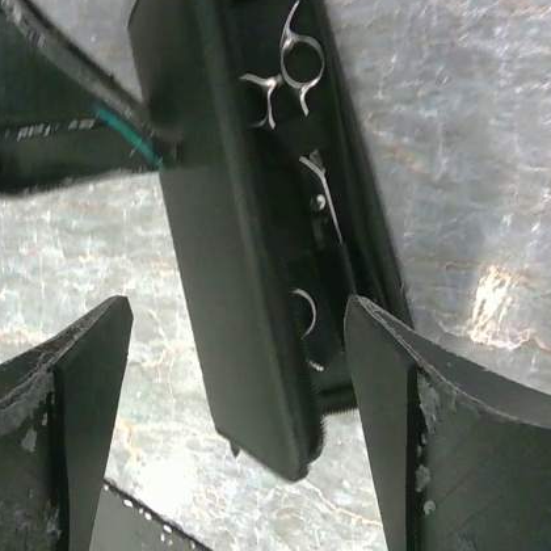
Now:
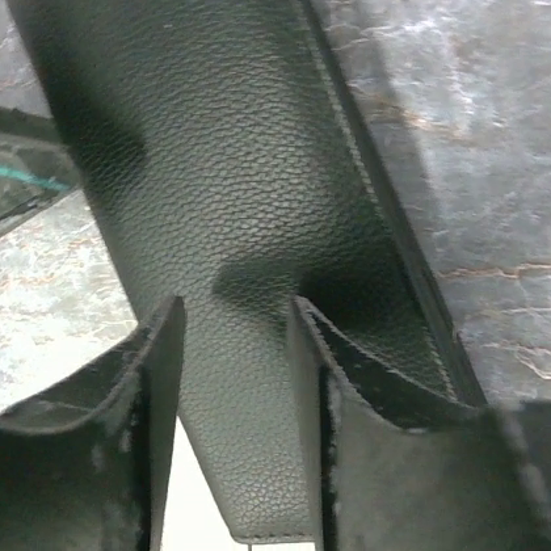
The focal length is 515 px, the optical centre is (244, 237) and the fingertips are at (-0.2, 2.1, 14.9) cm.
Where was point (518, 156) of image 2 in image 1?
[463, 200]
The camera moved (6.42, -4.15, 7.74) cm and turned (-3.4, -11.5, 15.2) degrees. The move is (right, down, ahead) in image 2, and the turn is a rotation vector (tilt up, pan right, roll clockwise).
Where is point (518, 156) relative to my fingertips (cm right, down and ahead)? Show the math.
In image 1: (463, 200)
Lens distortion: small
Corrected for the turn = (463, 200) rotated by (3.4, 11.5, -15.2) degrees = (575, 85)
Disparity in y = 85 - 156 = -71 px
Pixels from centre = 85 - 237 = -152 px
Depth = (focal length · move down - pixels from centre · move ahead) / disparity = (515 · (-4.15) - (-152) · 7.74) / (-71) = (-2137.25 - (-1176.48)) / (-71) = -960.77 / (-71) = 13.5 cm
Right of the camera = (x - centre x) · depth / focal length = (518 - 244) · 13.5 / 515 = 7.2 cm
Down from the camera = (y - centre y) · depth / focal length = (156 - 237) · 13.5 / 515 = -2.1 cm
Offset = (right, down, depth) - fingertips = (7.2, -2.1, 13.5) - (-0.2, 2.1, 14.9) = (7.4, -4.2, -1.4) cm
Between the fingers? no
